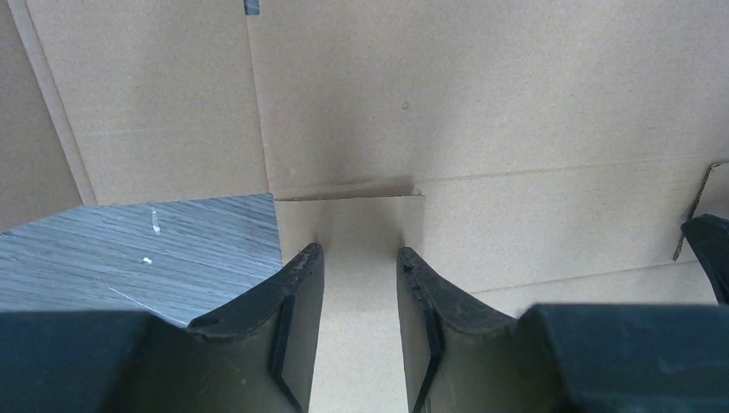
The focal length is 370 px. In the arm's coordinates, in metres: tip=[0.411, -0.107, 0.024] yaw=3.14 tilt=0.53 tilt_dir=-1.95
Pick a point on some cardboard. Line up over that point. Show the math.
Cardboard: pixel (360, 227)
Where the gripper would land: (353, 241)
Gap right in the image ≈ 0.003 m
Gap up in the image ≈ 0.007 m
Image right, in the arm's axes = (cos(yaw), sin(yaw)) = (cos(3.14), sin(3.14)) = (-1.000, 0.002)
Image up, in the arm's axes = (-sin(yaw), cos(yaw)) = (-0.002, -1.000)
Move = gap right * image right + gap up * image up = 0.003 * (-1.000, 0.002) + 0.007 * (-0.002, -1.000) = (-0.003, -0.007) m
Target = tip + move = (0.411, -0.107) + (-0.003, -0.007) = (0.408, -0.114) m
Length of the move = sqrt((-0.003)^2 + (-0.007)^2) = 0.008 m
Lined up before moving (within 0.02 m)? 0.008 < 0.02, so yes
